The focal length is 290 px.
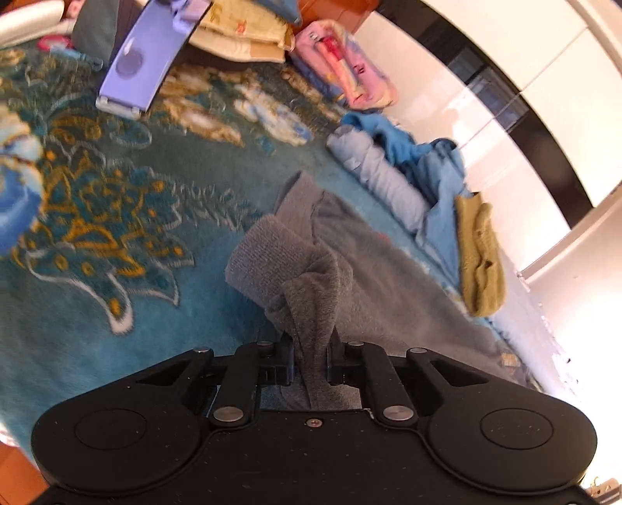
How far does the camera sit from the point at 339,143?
0.541 m

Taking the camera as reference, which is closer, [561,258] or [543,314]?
[543,314]

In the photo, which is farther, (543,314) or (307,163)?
(543,314)

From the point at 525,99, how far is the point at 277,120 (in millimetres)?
1785

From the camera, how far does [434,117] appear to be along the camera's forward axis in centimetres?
157.7

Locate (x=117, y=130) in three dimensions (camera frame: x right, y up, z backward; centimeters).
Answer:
(-21.0, 13.6, -23.1)

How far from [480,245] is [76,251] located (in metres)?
0.660

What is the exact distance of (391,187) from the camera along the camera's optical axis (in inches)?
21.64

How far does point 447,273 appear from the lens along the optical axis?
0.573 m

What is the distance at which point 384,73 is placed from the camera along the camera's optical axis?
1486 mm

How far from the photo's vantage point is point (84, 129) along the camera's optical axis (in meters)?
0.197

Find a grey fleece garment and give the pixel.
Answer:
(373, 280)

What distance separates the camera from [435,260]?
578mm

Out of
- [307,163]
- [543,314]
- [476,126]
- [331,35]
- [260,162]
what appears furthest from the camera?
[476,126]

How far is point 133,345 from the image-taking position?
0.140 meters

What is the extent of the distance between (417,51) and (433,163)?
1.430 m

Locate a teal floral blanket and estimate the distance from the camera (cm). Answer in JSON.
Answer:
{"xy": [97, 202], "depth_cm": 17.3}

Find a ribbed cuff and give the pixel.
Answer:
(264, 253)

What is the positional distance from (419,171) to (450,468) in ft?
2.037

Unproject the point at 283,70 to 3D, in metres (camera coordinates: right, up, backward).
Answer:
(-0.107, 0.622, -0.807)
